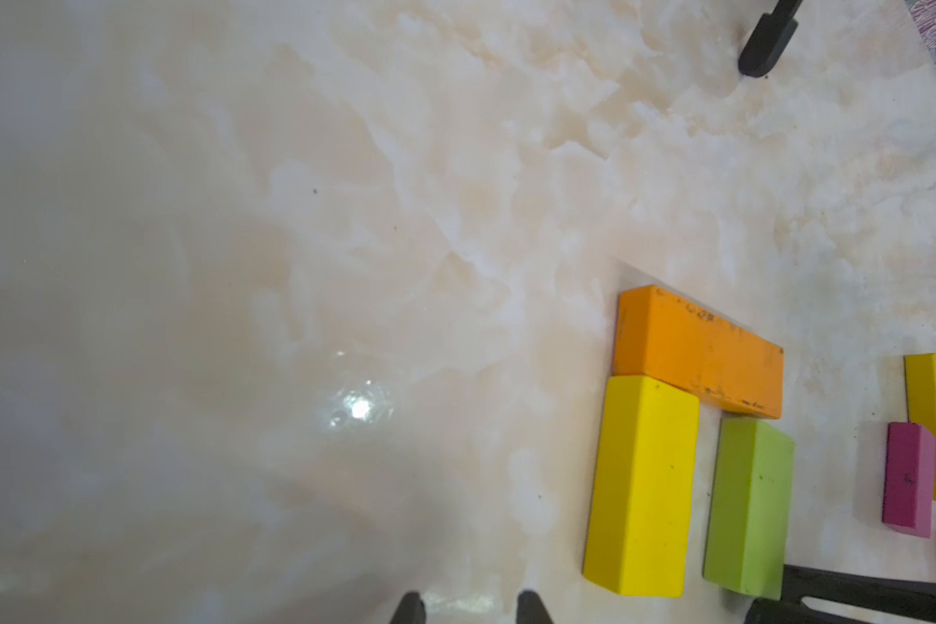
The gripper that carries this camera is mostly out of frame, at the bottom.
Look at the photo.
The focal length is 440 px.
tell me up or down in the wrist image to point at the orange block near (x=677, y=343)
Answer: Up
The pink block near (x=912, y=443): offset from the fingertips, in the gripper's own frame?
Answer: Right by 0.266 m, down by 0.069 m, forward by 0.156 m
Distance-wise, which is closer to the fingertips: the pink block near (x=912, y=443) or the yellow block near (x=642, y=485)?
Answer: The yellow block
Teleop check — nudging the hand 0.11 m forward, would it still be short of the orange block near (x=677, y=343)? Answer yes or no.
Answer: No
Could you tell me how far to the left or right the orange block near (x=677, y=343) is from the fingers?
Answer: Right by 0.067 m
